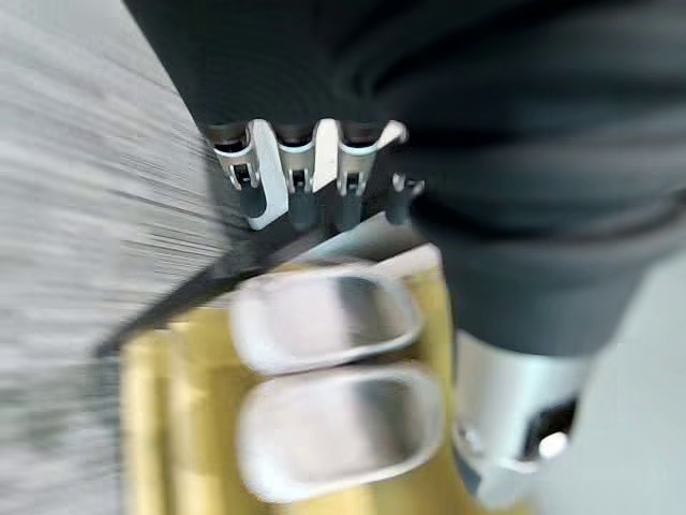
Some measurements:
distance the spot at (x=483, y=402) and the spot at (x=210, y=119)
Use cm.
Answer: 10.7 centimeters
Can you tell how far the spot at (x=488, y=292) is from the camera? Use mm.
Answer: 73 millimeters
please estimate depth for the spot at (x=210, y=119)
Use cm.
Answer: 7.5 centimeters
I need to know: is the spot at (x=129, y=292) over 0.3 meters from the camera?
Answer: Yes
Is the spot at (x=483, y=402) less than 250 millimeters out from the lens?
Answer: Yes
